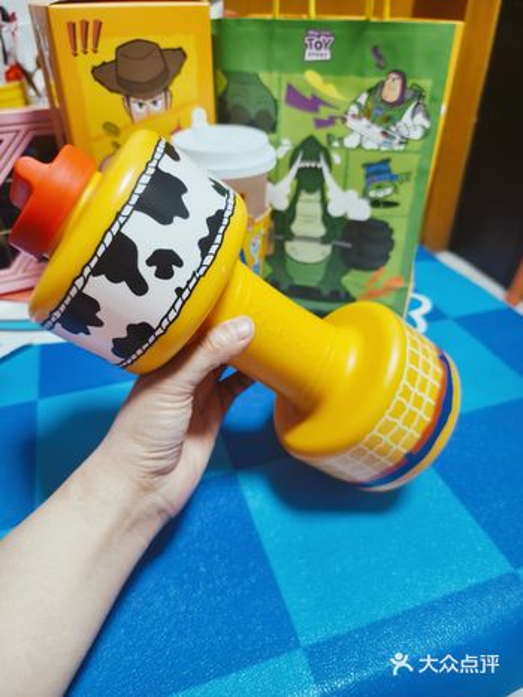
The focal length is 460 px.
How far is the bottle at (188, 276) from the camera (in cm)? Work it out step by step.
Edge pixels: (11, 188), (457, 419)
Physical span ≈ 29.2 cm
Span in pixels = sqrt((457 - 11)^2 + (419 - 188)^2) = 502 px
Depth = focal length * physical span / span in pixels = 460 * 29.2 / 502 = 26.8 cm
